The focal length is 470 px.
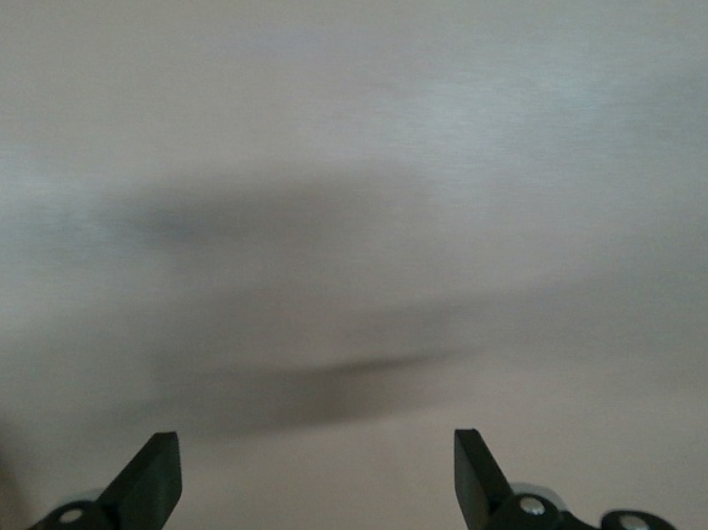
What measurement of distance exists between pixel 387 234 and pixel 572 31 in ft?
0.388

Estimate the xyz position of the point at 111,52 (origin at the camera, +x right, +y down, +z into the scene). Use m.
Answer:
(-0.108, -0.095, 0.206)

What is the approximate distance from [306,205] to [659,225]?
0.539ft

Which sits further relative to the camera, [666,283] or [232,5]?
[666,283]

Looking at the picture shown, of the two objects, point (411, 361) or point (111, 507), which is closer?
point (111, 507)

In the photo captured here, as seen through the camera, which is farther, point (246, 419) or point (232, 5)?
point (246, 419)

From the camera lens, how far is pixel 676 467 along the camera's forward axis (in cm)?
24.3

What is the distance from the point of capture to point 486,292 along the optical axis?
22.4 centimetres

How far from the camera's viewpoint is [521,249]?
0.220 m

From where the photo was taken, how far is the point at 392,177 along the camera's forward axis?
0.215m

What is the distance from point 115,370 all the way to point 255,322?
3.02 inches

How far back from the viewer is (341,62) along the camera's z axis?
205 millimetres

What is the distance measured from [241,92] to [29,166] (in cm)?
10.7

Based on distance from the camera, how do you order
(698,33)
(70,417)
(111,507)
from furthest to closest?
(70,417) → (698,33) → (111,507)

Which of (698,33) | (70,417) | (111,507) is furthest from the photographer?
(70,417)

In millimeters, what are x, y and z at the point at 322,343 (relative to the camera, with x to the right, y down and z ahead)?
(-15, 39, 230)

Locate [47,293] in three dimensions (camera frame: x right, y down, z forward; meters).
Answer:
(-0.151, 0.014, 0.226)

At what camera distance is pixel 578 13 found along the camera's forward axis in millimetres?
200

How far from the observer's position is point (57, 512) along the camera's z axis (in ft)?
0.333

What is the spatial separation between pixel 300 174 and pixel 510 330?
0.126 meters

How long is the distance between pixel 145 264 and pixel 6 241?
0.223 ft

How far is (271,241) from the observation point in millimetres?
221

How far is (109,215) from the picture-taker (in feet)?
0.718
